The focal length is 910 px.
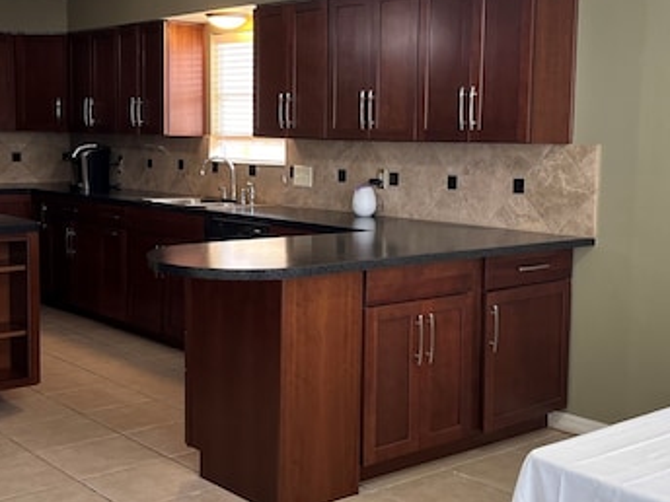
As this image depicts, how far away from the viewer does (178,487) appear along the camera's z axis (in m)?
3.61

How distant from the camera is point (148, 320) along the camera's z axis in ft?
19.6

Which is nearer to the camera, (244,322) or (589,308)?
(244,322)

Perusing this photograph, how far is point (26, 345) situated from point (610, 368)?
283 centimetres

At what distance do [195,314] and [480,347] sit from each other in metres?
1.21

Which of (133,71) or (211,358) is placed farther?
(133,71)

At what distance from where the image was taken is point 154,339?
604 cm

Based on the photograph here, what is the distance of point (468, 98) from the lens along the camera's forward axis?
4.23m

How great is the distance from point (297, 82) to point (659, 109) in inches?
81.2

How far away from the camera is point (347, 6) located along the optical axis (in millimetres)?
4777

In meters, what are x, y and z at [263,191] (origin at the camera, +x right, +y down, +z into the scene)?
(-0.46, -0.39, 5.97)

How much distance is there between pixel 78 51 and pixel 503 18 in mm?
4172

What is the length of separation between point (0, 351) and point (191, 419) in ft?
4.85

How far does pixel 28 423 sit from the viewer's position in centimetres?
440

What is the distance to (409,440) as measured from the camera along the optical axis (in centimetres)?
369

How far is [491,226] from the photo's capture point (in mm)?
4530

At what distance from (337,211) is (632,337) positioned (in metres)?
1.95

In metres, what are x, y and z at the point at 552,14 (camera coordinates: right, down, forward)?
(0.98, -1.07, 4.05)

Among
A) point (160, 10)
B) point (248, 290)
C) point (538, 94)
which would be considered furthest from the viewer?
point (160, 10)

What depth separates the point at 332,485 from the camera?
345 centimetres

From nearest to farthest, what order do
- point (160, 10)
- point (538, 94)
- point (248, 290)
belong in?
point (248, 290) < point (538, 94) < point (160, 10)

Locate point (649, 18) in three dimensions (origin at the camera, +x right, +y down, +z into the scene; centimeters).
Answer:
(137, -101, 389)

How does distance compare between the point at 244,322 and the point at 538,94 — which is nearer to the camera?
the point at 244,322
